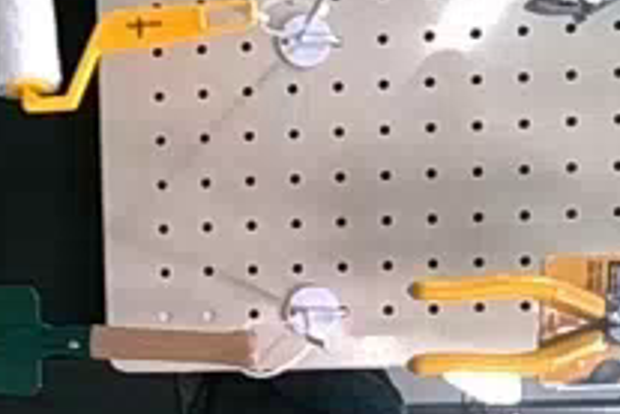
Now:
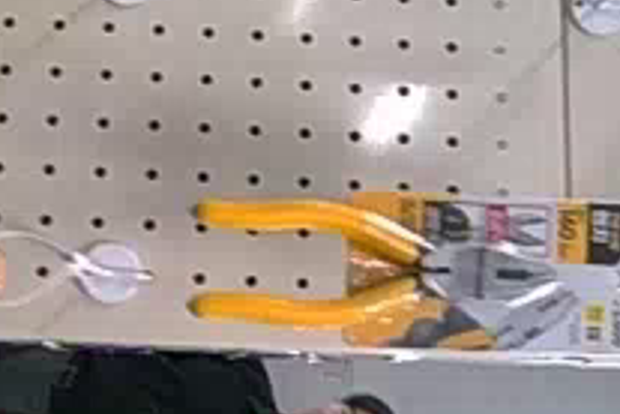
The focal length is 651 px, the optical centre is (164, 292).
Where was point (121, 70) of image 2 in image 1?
[307, 128]
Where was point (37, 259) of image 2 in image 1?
[249, 304]
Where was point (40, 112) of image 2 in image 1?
[239, 174]
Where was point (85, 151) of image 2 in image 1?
[281, 206]
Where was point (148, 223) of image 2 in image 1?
[341, 266]
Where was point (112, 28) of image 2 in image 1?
[296, 89]
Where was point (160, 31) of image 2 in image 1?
[339, 88]
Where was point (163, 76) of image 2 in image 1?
[345, 130]
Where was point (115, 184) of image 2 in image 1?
[309, 233]
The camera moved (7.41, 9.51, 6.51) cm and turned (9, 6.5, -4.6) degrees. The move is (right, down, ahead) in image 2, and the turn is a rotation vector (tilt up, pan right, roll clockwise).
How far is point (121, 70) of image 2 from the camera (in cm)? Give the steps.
In image 1: (307, 128)
Lens distortion: small
Without the rotation = (307, 128) rotated by (-9, -6.5, 4.6) degrees = (237, 244)
Disparity in y = 244 - 70 = 174 px
Pixels from centre = 244 - 292 = -48 px
Depth = (focal length * move down - pixels from centre * move ahead) / disparity = (651 * 9.51 - (-48) * 6.51) / 174 = (6191.01 - (-312.48)) / 174 = 6503.49 / 174 = 37.4 cm
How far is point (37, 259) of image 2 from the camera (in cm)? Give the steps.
In image 1: (249, 304)
Lens distortion: small
Without the rotation = (249, 304) rotated by (-9, -6.5, 4.6) degrees = (170, 411)
Disparity in y = 411 - 259 = 152 px
Pixels from centre = 411 - 292 = 119 px
Depth = (focal length * move down - pixels from centre * move ahead) / disparity = (651 * 9.51 - 119 * 6.51) / 152 = (6191.01 - 774.69) / 152 = 5416.32 / 152 = 35.6 cm
